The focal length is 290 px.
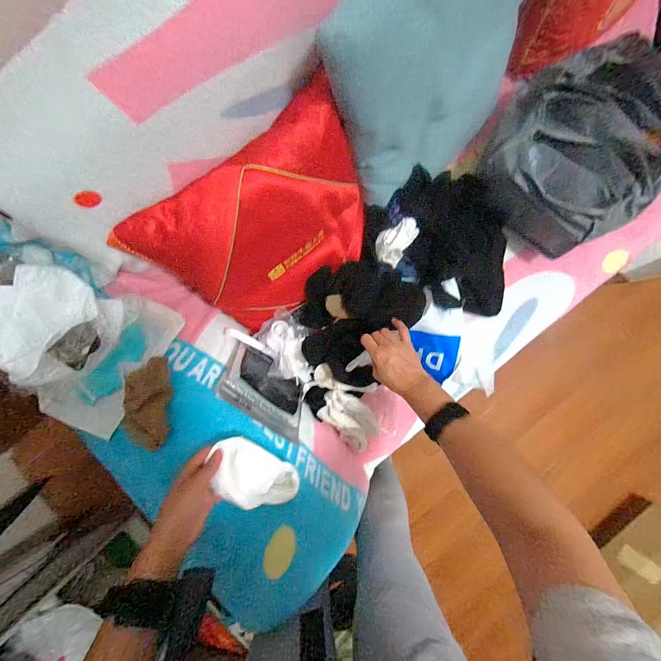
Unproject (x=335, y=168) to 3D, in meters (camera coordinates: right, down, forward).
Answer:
(0.007, -0.250, 0.443)

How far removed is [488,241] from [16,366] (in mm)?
805

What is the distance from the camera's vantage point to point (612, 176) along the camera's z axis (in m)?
0.540

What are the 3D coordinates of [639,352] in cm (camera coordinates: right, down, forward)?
(122.2, 8.5, 113.8)

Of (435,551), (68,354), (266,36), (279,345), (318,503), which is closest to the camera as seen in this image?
(266,36)

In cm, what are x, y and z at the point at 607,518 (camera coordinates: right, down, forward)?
(104.2, 70.7, 108.0)

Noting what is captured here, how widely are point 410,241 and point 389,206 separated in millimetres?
83

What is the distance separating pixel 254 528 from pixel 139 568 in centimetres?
15.2

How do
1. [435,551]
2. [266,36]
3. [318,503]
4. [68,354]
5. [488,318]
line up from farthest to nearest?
[435,551] → [488,318] → [318,503] → [68,354] → [266,36]

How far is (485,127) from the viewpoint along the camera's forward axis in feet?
2.040

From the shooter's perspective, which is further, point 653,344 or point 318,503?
point 653,344

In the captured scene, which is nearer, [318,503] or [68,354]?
[68,354]

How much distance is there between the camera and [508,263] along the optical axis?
651 millimetres

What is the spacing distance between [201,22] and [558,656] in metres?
0.602

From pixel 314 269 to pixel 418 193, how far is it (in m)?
0.258

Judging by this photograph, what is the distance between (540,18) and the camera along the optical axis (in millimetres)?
522

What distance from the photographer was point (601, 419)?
3.820 ft

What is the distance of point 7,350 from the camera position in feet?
1.205

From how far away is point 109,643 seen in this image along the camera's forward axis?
0.278m

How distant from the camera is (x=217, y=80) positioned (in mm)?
325

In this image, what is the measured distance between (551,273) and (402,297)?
0.338m

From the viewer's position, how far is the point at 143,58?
277 millimetres

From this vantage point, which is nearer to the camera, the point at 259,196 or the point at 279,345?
the point at 259,196
